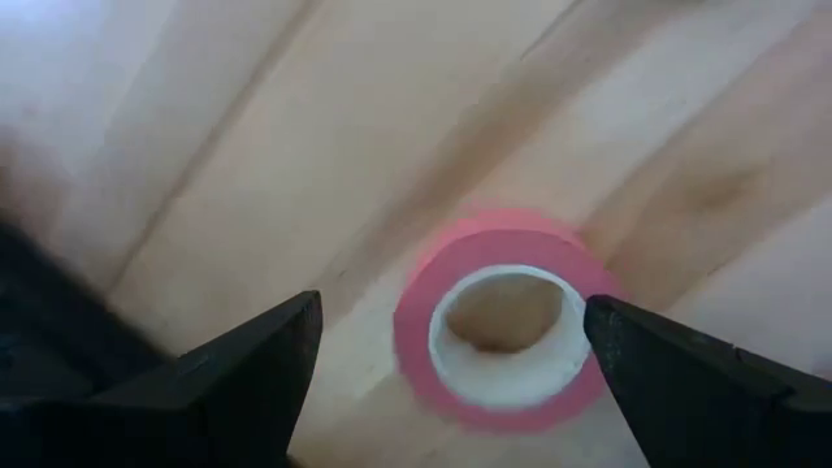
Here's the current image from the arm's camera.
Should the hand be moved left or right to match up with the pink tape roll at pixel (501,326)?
right

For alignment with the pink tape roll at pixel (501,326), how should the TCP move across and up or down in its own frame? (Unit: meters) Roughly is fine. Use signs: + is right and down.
[0.02, 0.02]

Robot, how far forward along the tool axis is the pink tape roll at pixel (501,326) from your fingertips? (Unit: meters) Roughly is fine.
0.03

